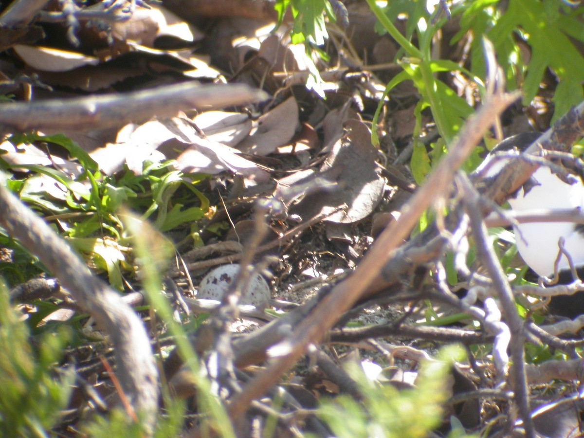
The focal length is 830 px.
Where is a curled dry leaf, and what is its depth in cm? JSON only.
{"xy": [348, 179], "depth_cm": 40.7}
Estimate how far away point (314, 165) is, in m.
0.416
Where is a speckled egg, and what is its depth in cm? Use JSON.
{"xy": [226, 279], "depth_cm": 34.8}
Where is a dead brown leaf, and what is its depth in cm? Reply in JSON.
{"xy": [272, 129], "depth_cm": 43.9}
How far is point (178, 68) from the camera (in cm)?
45.1
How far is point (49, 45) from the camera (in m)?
0.422
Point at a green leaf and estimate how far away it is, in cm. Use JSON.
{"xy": [180, 217], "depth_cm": 37.2}
